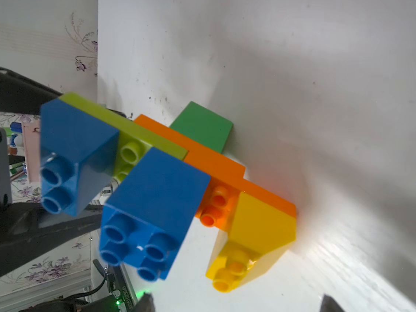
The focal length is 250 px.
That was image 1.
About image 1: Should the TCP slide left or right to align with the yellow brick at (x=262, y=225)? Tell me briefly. That's right.
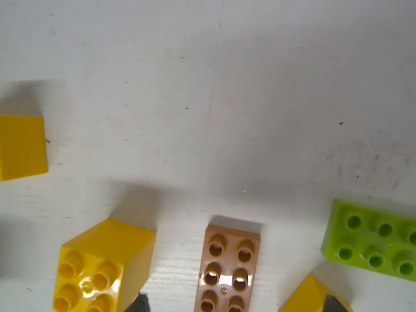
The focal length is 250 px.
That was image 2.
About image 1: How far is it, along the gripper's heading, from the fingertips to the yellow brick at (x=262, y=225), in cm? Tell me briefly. Around 2.8 centimetres forward.
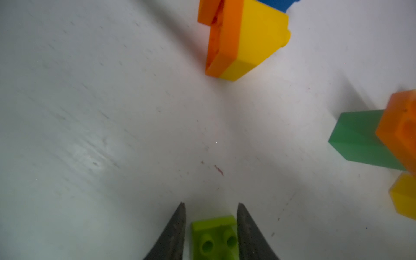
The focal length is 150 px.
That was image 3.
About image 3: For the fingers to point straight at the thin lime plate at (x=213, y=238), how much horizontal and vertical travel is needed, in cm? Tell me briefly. The move is 0.3 centimetres right and 1.3 centimetres down.
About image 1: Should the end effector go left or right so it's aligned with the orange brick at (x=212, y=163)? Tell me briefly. The orange brick at (x=212, y=163)? left.
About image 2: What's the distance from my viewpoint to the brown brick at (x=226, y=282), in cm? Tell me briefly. 14.4 centimetres.
